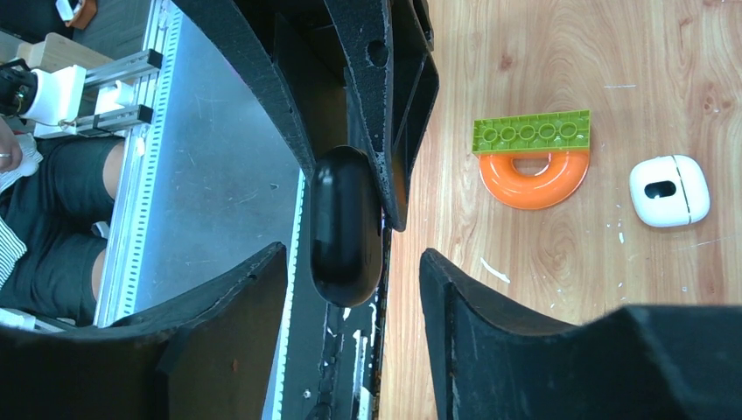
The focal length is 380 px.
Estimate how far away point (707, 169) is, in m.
0.287
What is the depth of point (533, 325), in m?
0.068
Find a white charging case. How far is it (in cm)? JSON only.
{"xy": [668, 185], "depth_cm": 27.8}
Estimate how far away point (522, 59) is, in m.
0.373
